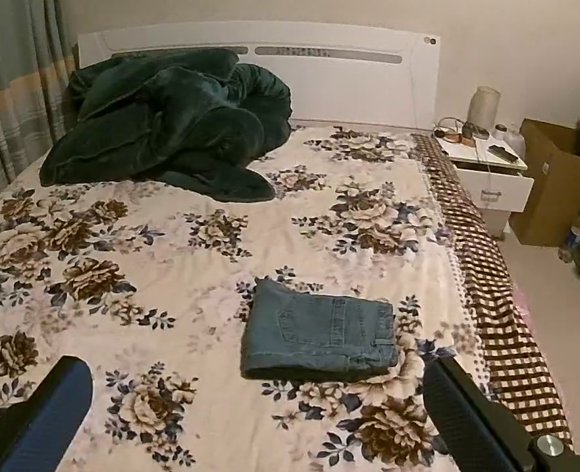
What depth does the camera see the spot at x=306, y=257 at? About 106.9 cm.
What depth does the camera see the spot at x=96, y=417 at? About 65.4 cm.
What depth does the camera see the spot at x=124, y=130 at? About 128.4 cm.
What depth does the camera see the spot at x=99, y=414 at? About 65.9 cm.
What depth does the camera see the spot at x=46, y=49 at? About 152.9 cm.
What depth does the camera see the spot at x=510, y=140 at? About 188.7 cm.
